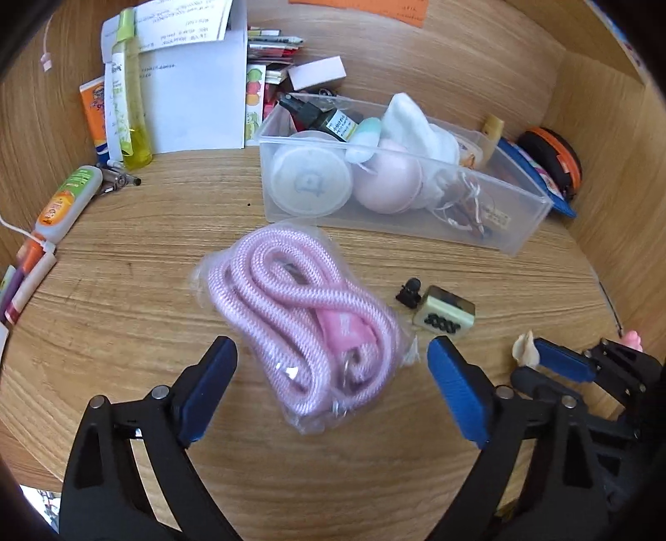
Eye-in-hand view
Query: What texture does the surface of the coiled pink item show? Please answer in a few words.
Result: A woven, braided texture
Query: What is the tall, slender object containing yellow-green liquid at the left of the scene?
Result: It is a bottle of yellow-green liquid.
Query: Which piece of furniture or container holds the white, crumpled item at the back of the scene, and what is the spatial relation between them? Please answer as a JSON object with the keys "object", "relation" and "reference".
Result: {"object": "white crumpled item", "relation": "in", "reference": "clear plastic bin"}
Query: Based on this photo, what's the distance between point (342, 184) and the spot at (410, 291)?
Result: Roughly 8.6 cm
